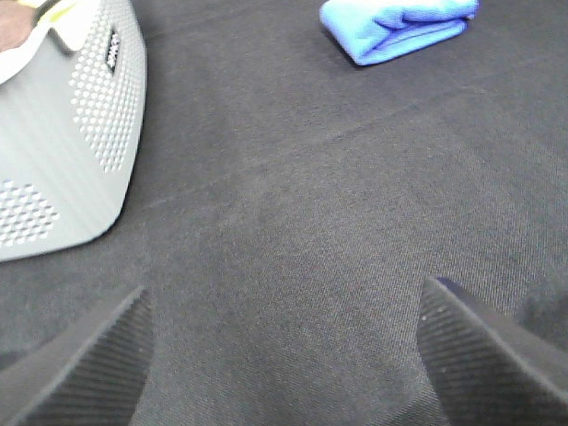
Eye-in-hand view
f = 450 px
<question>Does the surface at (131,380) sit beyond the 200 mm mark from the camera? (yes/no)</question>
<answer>no</answer>
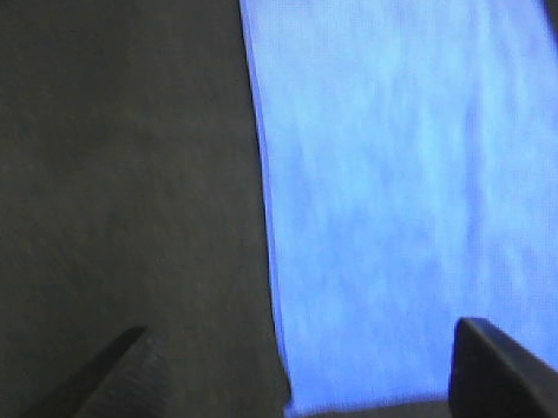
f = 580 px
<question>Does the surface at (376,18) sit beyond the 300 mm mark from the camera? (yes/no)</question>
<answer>yes</answer>
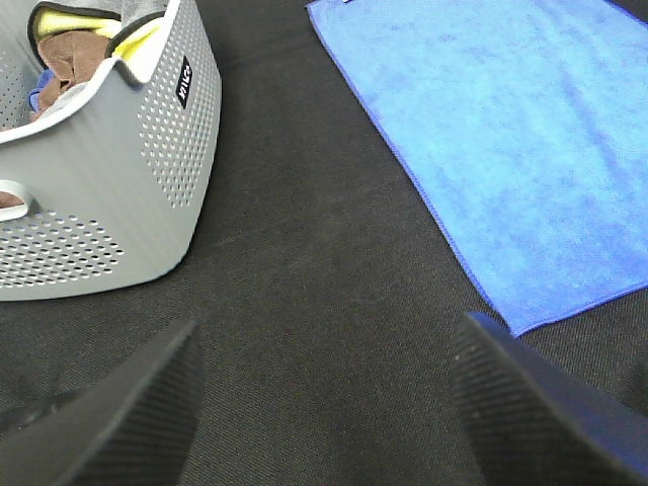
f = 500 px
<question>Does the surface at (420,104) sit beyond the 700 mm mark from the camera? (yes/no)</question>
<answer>no</answer>
